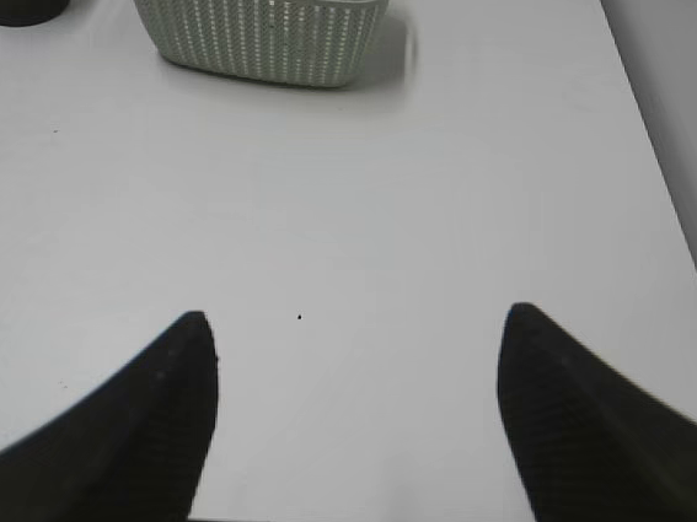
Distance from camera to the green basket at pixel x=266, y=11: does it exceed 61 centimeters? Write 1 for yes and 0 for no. 0
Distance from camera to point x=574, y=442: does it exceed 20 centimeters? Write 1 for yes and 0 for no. 0
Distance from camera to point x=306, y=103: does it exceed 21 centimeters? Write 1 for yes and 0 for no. 1
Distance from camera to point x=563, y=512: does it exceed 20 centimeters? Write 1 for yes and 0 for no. 0
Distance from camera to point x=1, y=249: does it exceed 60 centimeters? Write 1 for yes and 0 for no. 0
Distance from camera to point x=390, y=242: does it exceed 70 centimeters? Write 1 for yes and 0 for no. 0
